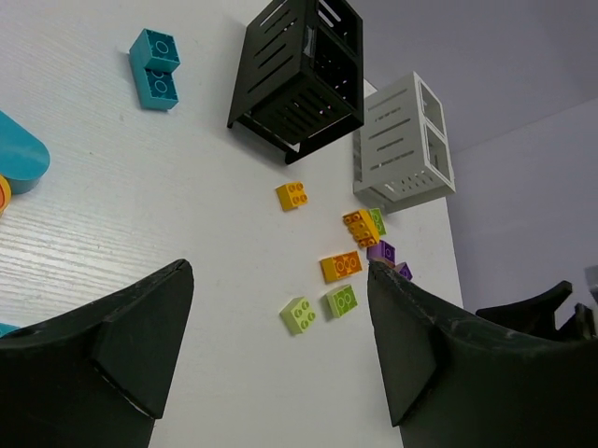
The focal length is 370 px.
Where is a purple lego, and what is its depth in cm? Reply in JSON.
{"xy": [383, 252], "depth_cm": 59.7}
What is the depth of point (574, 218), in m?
0.77
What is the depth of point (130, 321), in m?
0.09
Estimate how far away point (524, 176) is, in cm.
86.3
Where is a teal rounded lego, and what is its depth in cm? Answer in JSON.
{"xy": [23, 154], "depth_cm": 26.2}
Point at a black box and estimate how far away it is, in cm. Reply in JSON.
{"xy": [300, 78], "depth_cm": 38.0}
